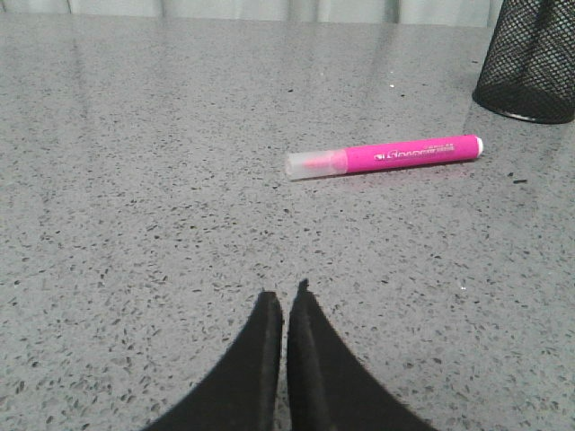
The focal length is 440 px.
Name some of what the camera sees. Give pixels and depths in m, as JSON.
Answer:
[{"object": "bin", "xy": [530, 63], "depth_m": 0.333}, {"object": "pen", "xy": [386, 157], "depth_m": 0.267}]

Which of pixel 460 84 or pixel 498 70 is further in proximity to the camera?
pixel 460 84

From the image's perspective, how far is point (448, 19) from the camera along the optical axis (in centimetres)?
60.7

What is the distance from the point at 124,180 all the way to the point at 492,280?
0.194m

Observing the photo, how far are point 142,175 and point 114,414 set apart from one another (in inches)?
5.53

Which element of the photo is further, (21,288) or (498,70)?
(498,70)

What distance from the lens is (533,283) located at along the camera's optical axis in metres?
0.200

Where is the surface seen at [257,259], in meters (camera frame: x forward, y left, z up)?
(0.200, 0.014, -0.028)

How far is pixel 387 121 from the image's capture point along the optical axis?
1.101 feet

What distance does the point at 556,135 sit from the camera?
330 mm

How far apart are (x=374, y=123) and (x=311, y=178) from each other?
3.82 inches

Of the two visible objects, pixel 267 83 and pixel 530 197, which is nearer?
pixel 530 197

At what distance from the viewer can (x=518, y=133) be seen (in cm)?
33.0

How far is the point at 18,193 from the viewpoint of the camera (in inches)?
9.08

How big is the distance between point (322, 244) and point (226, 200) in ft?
0.194

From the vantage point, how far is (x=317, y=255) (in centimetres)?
20.6

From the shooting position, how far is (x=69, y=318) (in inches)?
6.62

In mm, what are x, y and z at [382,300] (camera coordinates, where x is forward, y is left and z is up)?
(185, -39, -43)
